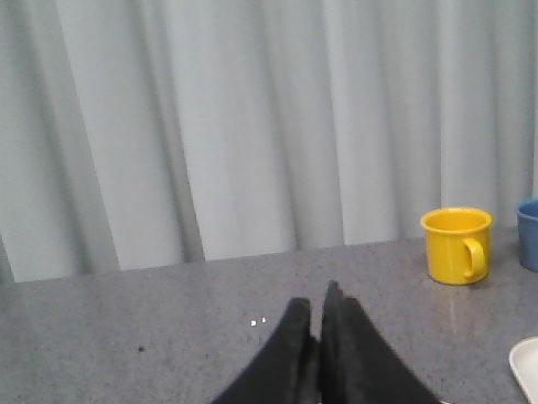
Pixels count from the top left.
Is the yellow mug too wide for fingers limited to a 6 inches opening?
No.

Does the yellow mug have to shift right or left so it's in the horizontal middle of the photo?
Left.

